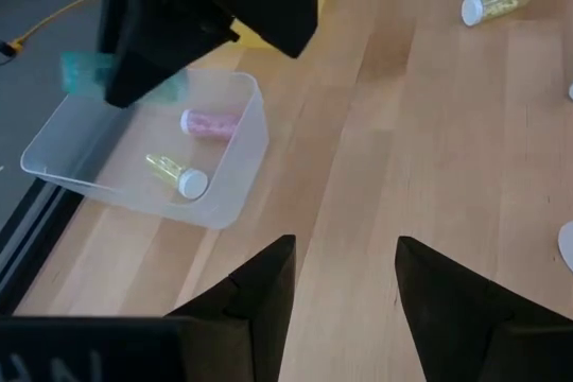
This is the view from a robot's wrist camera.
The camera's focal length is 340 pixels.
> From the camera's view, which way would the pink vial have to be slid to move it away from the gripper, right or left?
left
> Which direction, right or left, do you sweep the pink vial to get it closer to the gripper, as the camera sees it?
right
